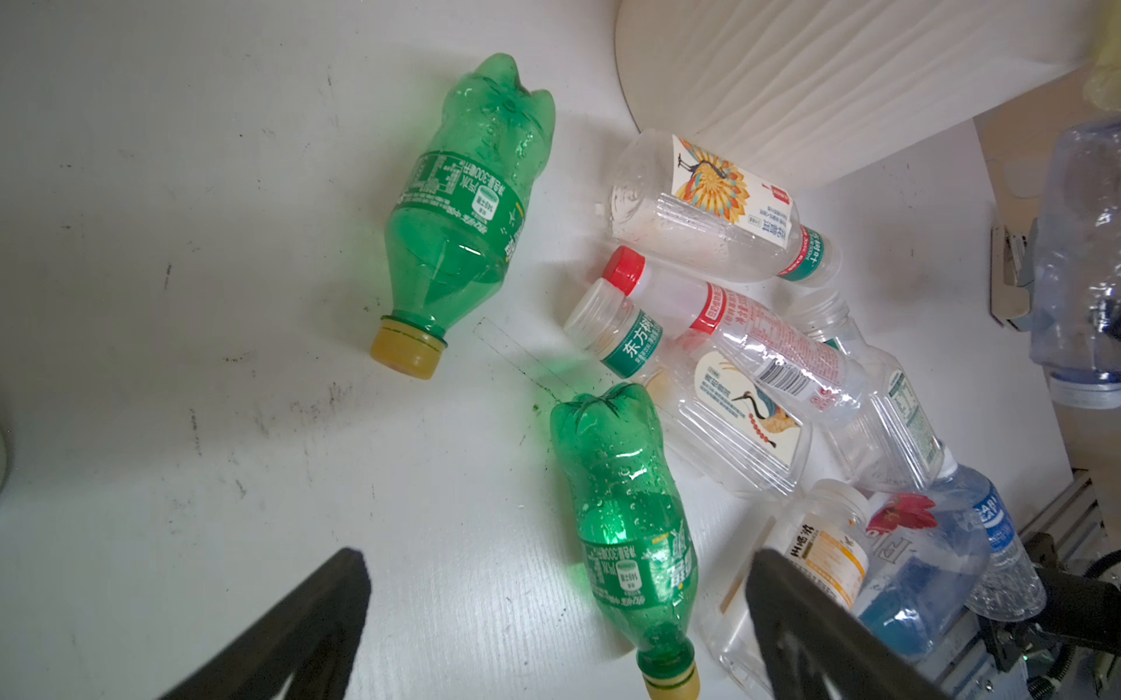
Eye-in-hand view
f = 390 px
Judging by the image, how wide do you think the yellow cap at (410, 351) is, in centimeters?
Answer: 2.0 cm
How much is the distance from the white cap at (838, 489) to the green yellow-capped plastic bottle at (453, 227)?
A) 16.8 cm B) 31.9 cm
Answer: B
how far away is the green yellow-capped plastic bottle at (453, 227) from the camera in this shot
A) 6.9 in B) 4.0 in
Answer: A
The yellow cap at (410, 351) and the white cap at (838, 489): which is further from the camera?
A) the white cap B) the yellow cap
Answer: A
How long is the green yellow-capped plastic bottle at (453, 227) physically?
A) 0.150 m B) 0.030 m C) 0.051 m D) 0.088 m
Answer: A
